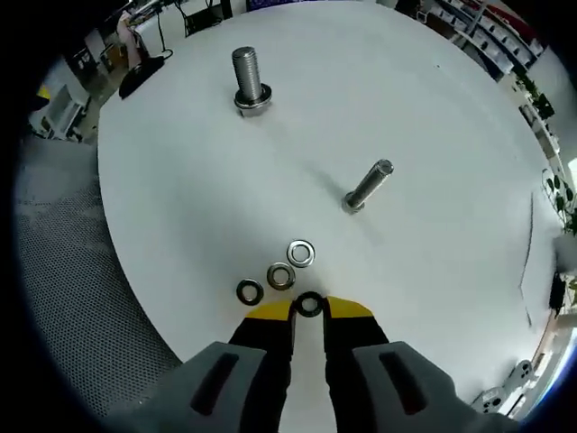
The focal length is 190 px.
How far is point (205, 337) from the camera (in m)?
0.111
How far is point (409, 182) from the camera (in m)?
0.147
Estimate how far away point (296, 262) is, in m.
0.128
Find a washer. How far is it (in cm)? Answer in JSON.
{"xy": [295, 244], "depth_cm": 13.1}
